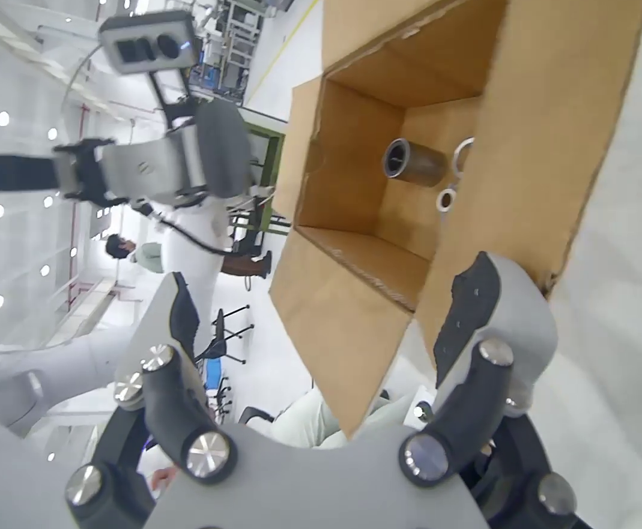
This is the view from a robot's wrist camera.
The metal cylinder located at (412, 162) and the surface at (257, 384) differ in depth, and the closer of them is the metal cylinder located at (412, 162).
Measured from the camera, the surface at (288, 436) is 95.4 cm away.
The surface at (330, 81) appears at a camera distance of 40.7 cm.
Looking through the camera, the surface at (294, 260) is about 43.2 cm away.
